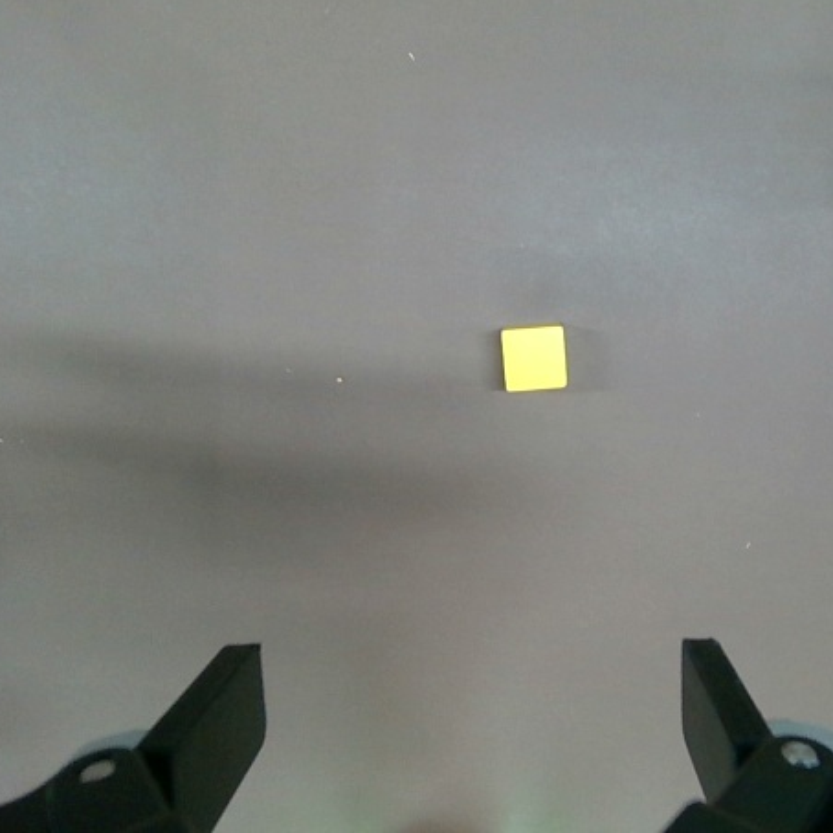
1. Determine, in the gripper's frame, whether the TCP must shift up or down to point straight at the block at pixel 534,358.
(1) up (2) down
(1) up
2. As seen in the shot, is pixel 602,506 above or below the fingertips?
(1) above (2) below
(1) above
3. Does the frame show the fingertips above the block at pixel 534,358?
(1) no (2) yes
(1) no
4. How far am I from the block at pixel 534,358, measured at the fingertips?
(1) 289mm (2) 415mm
(2) 415mm
